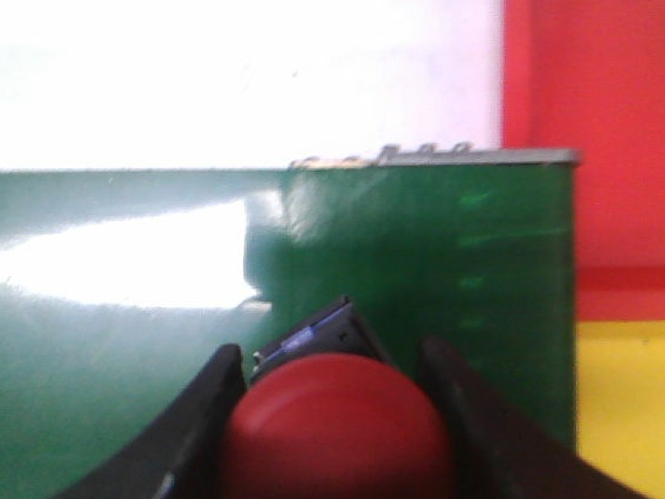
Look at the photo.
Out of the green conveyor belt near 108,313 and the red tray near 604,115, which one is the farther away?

red tray

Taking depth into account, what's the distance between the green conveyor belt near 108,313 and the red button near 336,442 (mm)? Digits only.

145

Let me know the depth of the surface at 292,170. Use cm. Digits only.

21.1

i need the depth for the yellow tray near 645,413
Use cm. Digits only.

28.7

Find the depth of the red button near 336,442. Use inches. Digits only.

3.3

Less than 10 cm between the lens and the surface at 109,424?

no

